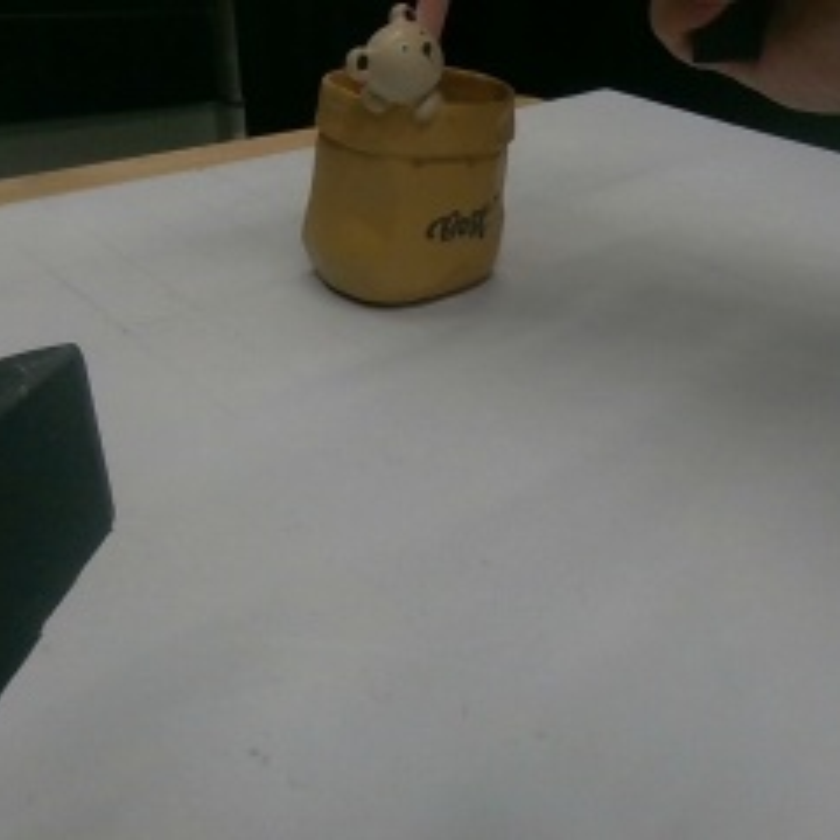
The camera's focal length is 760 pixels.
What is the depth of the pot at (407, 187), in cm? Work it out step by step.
True size ≈ 7.5 cm
Edge pixels: (315, 147), (506, 170)
Size in the image = √((506 − 315)² + (170 − 147)²) = 192 px
Depth = focal length × true size / size in the image = 760 × 7.5 / 192 = 29.7 cm
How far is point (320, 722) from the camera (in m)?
0.154
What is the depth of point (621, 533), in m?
0.208
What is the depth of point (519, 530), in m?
0.207
